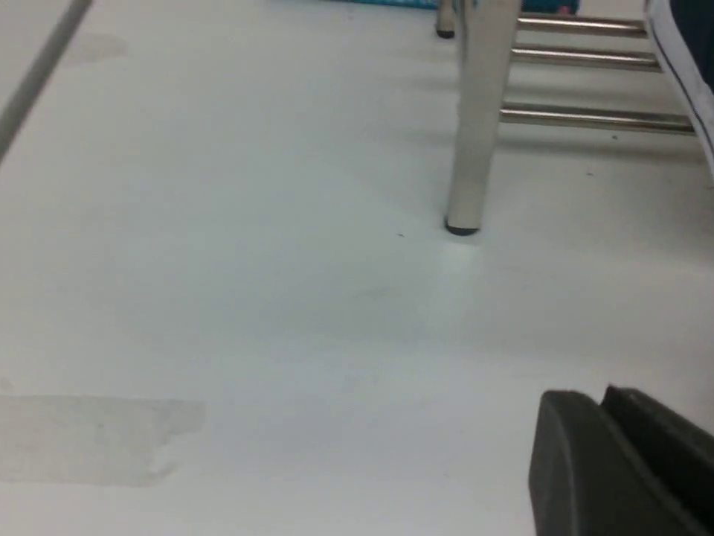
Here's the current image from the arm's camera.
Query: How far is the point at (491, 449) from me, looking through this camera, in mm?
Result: 341 millimeters
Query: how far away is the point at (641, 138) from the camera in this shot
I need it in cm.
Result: 49.9 centimeters
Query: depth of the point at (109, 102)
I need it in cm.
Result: 50.4 centimeters
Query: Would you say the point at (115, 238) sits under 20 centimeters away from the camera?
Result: No
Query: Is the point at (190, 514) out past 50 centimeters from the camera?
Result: No
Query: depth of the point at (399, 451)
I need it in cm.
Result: 33.8 centimeters
